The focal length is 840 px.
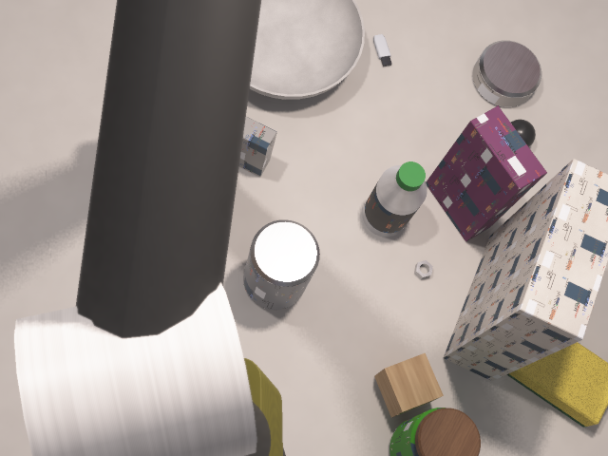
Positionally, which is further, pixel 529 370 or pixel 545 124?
pixel 545 124

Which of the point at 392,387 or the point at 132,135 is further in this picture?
the point at 392,387

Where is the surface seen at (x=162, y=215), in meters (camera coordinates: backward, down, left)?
(-0.304, -0.005, 0.051)

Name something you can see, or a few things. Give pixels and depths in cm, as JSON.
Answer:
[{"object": "can", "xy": [280, 264], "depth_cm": 87.6}, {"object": "nut", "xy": [420, 273], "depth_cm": 100.2}, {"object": "bottle", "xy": [395, 199], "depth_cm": 93.0}, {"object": "USB stick", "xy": [382, 49], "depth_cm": 110.2}]

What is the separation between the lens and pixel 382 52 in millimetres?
1100

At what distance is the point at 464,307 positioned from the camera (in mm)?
997

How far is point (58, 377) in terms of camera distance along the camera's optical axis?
0.294 meters

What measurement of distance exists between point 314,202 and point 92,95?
30.3cm

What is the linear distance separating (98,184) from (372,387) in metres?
0.691

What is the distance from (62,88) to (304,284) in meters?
0.398

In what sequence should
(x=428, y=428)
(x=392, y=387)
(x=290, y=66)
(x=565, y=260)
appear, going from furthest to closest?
(x=290, y=66)
(x=392, y=387)
(x=428, y=428)
(x=565, y=260)

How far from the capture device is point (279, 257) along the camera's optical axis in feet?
2.880

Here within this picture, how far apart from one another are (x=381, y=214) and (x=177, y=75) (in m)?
0.677

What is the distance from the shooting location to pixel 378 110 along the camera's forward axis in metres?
1.079

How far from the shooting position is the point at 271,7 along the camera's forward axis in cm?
109.8

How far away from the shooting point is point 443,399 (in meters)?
0.965

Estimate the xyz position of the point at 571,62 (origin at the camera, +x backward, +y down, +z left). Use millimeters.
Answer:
(-1147, -227, -366)

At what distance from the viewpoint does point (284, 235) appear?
887 mm
